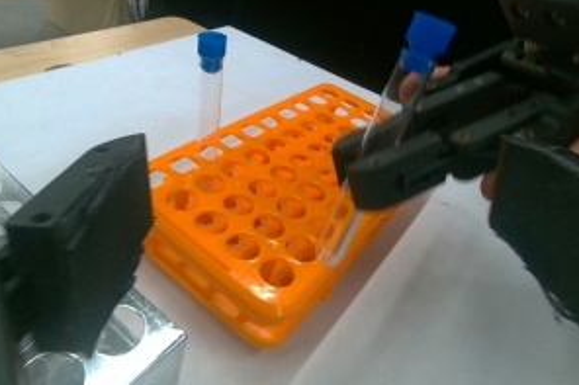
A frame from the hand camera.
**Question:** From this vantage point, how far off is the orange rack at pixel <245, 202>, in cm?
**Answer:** 25.0 centimeters

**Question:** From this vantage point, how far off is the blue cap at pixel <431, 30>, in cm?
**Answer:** 15.7 centimeters

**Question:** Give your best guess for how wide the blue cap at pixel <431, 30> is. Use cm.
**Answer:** 1.5 centimeters

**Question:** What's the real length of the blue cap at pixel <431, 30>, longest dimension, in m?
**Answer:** 0.022 meters

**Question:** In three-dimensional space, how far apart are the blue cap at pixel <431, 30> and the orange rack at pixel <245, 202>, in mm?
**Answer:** 141 millimeters

